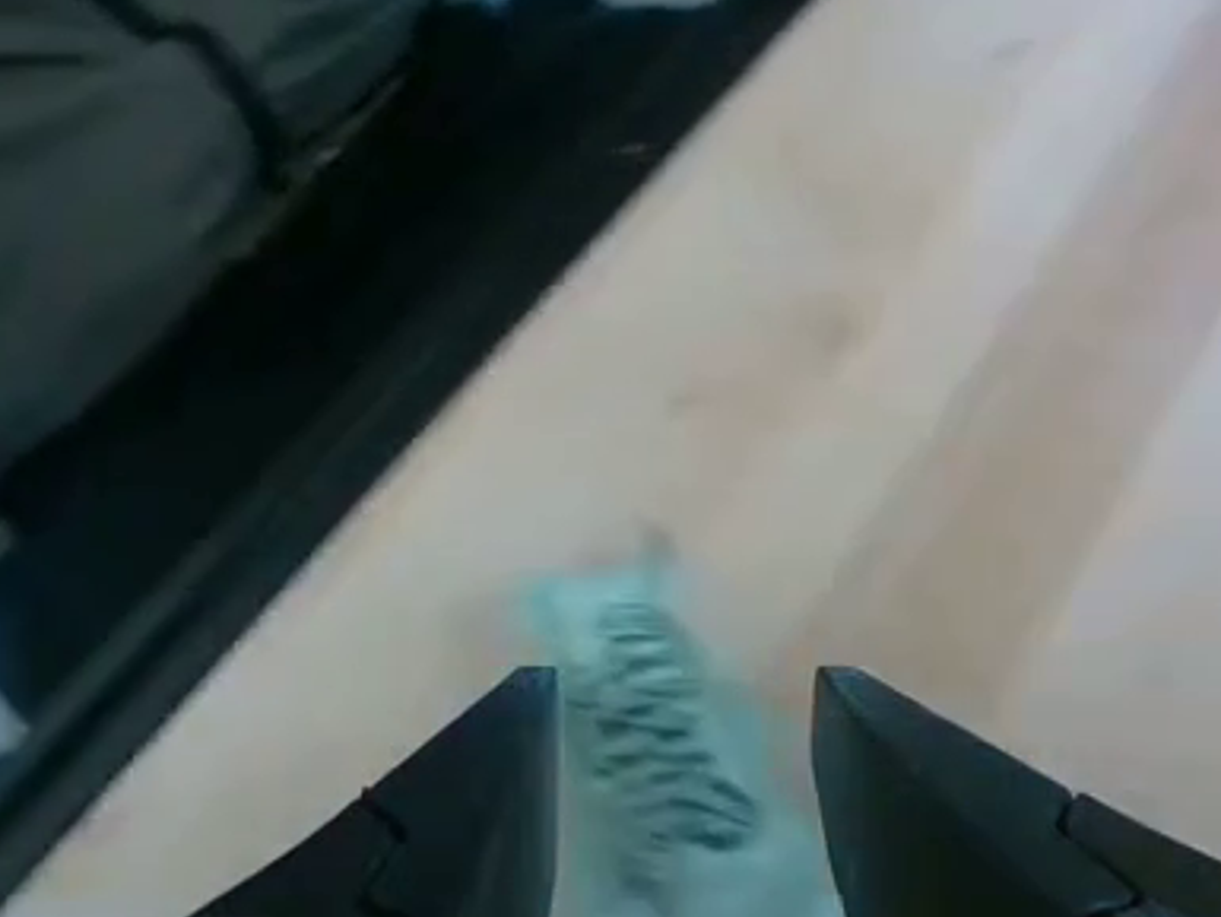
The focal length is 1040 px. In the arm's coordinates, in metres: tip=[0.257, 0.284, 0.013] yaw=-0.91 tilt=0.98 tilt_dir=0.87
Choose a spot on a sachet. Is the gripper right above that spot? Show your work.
Sachet: pixel (673, 813)
Spot straight below the gripper: (736, 777)
Gap right in the picture ≈ -0.007 m
Gap up in the picture ≈ -0.003 m
Picture right, in the arm's axes = (cos(yaw), sin(yaw)) = (cos(-0.91), sin(-0.91)) = (0.614, -0.790)
Picture up, in the arm's axes = (-sin(yaw), cos(yaw)) = (0.790, 0.614)
Move = gap right · picture right + gap up · picture up = -0.007 · (0.614, -0.790) + (-0.003) · (0.790, 0.614) = (-0.007, 0.004) m
Goal = tip + move = (0.257, 0.284) + (-0.007, 0.004) = (0.250, 0.288) m
Distance to move = √((-0.007)² + 0.004²) = 0.008 m
Lined up (within 0.02 m)? 0.008 < 0.02, so yes
